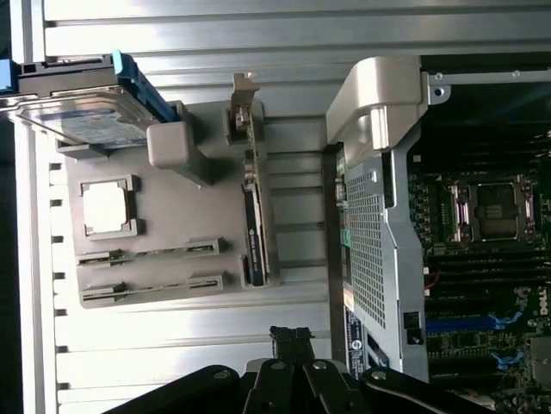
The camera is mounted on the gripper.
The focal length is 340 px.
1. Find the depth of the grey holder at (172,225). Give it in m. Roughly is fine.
approximately 0.36 m
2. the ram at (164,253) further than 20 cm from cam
yep
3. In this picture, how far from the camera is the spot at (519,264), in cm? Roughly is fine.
approximately 36 cm
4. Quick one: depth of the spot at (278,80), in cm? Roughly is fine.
approximately 38 cm
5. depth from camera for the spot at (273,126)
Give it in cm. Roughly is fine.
approximately 38 cm
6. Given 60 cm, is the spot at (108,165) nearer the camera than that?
yep
